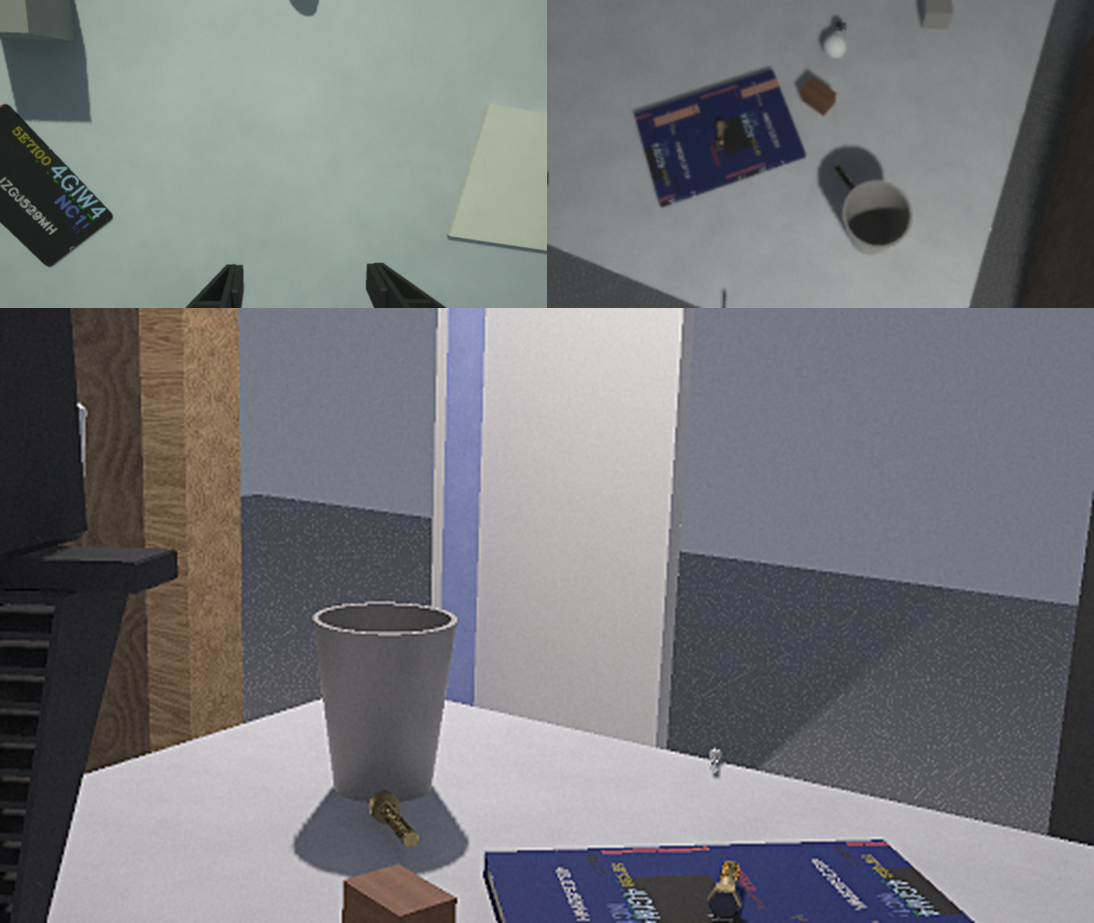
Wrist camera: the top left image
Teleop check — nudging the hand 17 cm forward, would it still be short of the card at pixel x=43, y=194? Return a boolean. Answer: False
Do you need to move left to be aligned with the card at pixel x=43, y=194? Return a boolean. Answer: True
